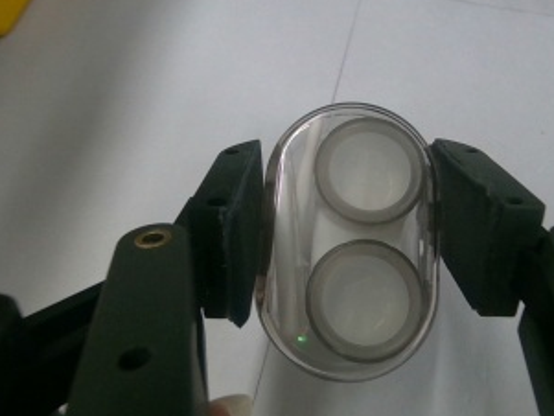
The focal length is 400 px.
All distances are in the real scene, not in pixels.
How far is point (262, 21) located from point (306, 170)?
0.109 meters

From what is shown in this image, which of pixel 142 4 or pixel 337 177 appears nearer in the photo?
pixel 337 177

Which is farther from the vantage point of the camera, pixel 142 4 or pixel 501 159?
pixel 142 4

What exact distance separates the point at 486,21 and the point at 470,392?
0.472 feet

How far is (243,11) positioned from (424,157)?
0.115 metres

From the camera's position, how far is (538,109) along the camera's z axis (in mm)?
141

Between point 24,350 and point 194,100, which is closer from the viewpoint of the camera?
point 24,350

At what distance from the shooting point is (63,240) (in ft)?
0.478

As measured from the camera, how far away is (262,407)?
0.389 ft

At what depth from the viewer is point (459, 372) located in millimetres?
114

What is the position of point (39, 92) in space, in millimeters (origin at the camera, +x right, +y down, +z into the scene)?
(-94, -46, 170)

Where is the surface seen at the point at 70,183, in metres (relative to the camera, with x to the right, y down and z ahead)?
(-0.074, -0.009, 0.153)

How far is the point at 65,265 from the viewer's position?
142 mm

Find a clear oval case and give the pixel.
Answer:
(348, 238)

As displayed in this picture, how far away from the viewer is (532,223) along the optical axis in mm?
73

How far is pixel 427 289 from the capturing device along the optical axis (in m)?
0.089

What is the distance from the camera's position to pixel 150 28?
0.576ft
